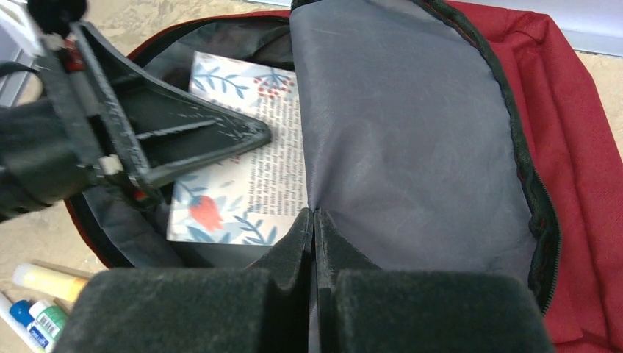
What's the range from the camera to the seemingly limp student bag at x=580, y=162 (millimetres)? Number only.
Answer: 232
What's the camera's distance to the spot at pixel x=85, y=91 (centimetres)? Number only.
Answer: 17.6
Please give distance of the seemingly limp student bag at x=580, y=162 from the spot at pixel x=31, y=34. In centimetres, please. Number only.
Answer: 36.5
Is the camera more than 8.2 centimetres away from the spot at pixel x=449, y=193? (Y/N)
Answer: Y
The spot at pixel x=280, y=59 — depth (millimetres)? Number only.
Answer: 335
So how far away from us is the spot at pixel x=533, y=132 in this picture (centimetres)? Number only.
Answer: 26.0
